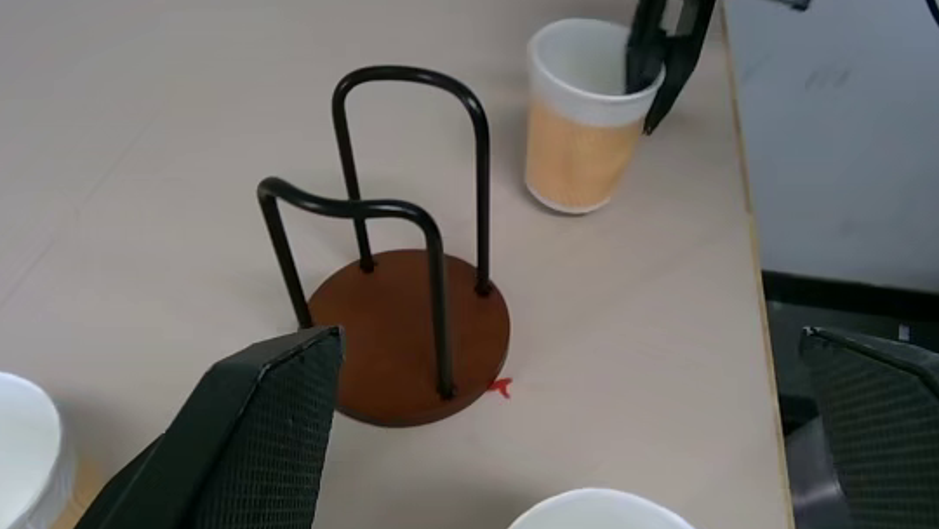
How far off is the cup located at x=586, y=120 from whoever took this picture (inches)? 14 inches
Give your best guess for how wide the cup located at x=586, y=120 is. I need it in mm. 61 millimeters
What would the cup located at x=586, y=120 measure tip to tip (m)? 0.10 meters
